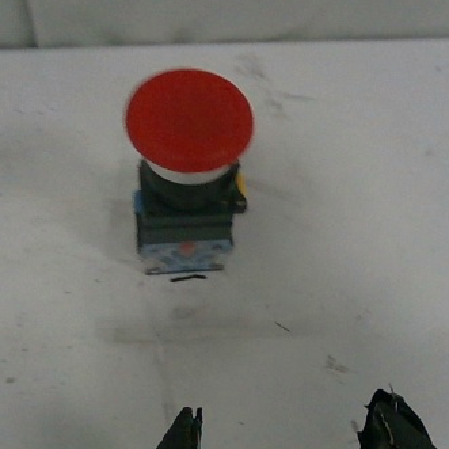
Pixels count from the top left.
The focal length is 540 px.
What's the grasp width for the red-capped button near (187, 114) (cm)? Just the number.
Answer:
3.7
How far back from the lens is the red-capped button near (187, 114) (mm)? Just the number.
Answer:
159
